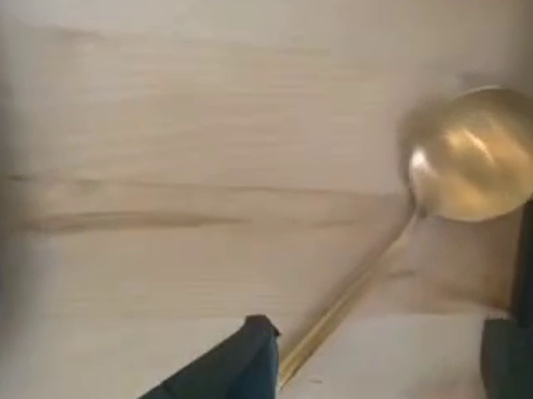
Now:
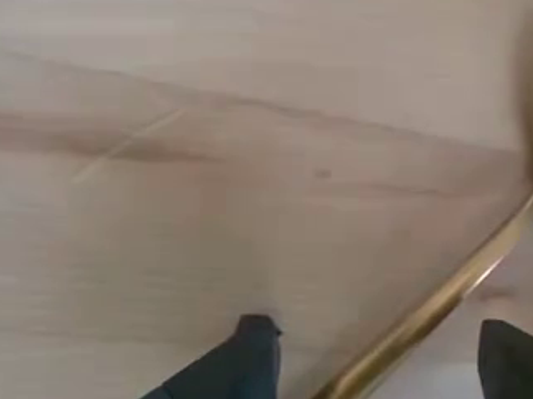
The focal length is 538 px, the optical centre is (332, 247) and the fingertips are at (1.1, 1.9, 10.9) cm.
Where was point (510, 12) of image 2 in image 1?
[392, 114]
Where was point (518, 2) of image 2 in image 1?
[397, 108]
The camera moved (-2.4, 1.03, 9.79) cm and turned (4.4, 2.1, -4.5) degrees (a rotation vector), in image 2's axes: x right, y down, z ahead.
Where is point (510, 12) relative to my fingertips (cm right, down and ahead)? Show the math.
Match in image 1: (392, 114)
Lens distortion: small
With the camera's turn undone = (392, 114) rotated by (-4.4, -2.1, 4.5) degrees = (380, 162)
Shift in y = 162 - 12 = 150 px
Pixels from centre = 162 - 247 = -85 px
Depth = (focal length × move down - pixels from centre × move ahead) / shift = (538 × 1.03 - (-85) × 9.79) / 150 = (554.14 - (-832.15)) / 150 = 1386.29 / 150 = 9.2 cm
Right of the camera = (x - centre x) × depth / focal length = (510 - 332) × 9.2 / 538 = 3.0 cm
Down from the camera = (y - centre y) × depth / focal length = (12 - 247) × 9.2 / 538 = -4.0 cm
Offset = (right, down, depth) - fingertips = (3.0, -4.0, 9.2) - (1.1, 1.9, 10.9) = (1.9, -5.9, -1.7) cm
If I closed now, would that point be between the fingertips? no
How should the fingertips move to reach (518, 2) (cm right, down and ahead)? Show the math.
Match in image 1: (397, 108)
Lens distortion: small
With the camera's turn undone = (397, 108) rotated by (-4.4, -2.1, 4.5) degrees = (385, 156)
Shift in y = 156 - 2 = 154 px
Pixels from centre = 156 - 247 = -91 px
Depth = (focal length × move down - pixels from centre × move ahead) / shift = (538 × 1.03 - (-91) × 9.79) / 154 = (554.14 - (-890.89)) / 154 = 1445.03 / 154 = 9.4 cm
Right of the camera = (x - centre x) × depth / focal length = (518 - 332) × 9.4 / 538 = 3.2 cm
Down from the camera = (y - centre y) × depth / focal length = (2 - 247) × 9.4 / 538 = -4.3 cm
Offset = (right, down, depth) - fingertips = (3.2, -4.3, 9.4) - (1.1, 1.9, 10.9) = (2.1, -6.2, -1.5) cm
If I closed now, would that point be between the fingertips? no
